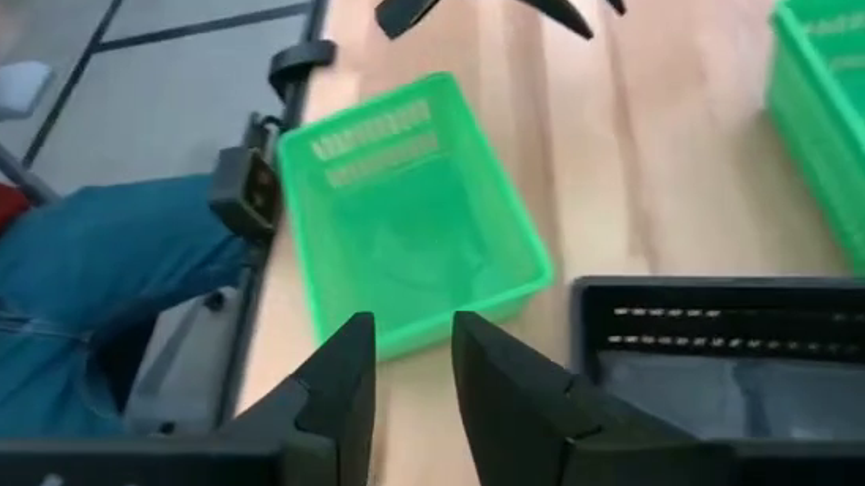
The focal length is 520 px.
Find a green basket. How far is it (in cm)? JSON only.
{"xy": [419, 243], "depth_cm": 30.8}
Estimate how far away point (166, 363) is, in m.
1.18
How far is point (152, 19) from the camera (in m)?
2.13
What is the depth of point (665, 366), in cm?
23.2
